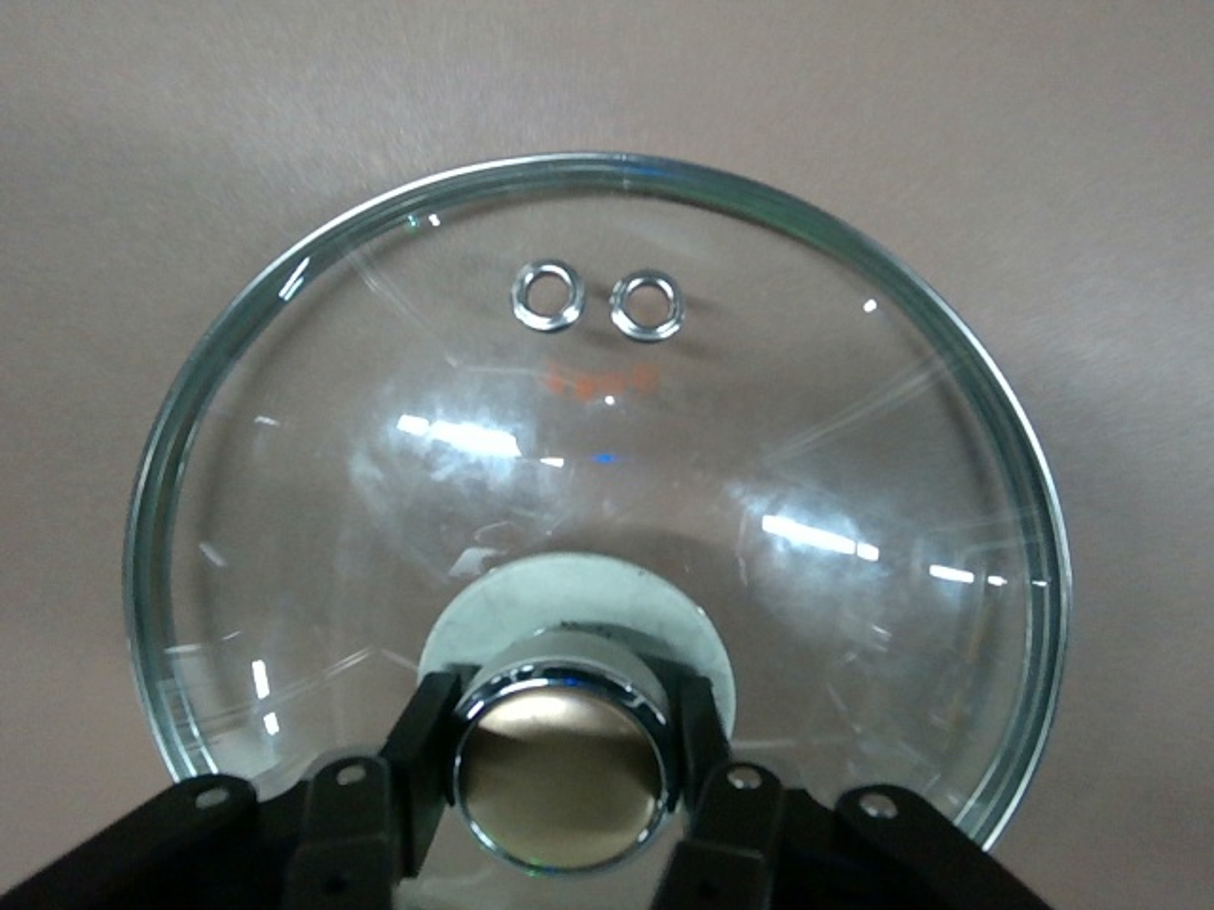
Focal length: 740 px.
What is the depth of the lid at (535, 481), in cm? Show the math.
Actual size ≈ 22.2 cm
Edges: (146, 455), (1058, 517)
Size in the image = √((1058 − 146)² + (517 − 455)²) = 914 px
Distance from the camera = focal length × actual size / size in the image = 740 × 22.2 / 914 = 18.0 cm
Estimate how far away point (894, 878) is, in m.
0.096
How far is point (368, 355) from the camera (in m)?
0.176
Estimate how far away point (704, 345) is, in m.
0.171
